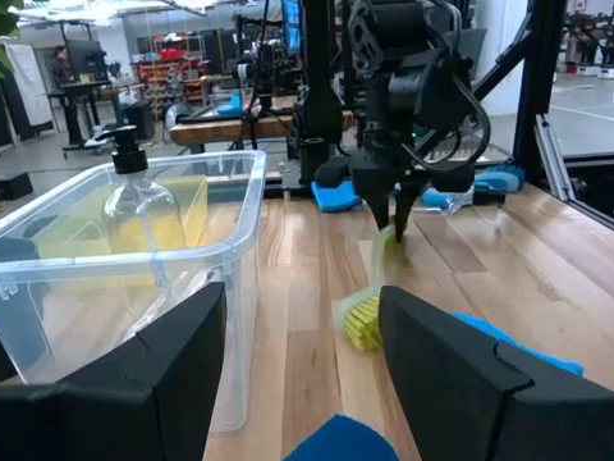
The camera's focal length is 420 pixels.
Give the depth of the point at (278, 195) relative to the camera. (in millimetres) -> 772 millimeters
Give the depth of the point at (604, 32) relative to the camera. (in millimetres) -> 4407 millimeters
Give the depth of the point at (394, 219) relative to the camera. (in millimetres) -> 536 millimeters
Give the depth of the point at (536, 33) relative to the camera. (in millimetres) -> 699 millimeters
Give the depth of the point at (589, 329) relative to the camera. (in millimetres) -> 372 millimeters
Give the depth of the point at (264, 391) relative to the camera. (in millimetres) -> 326 millimeters
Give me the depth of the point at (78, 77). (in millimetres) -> 3996 millimeters
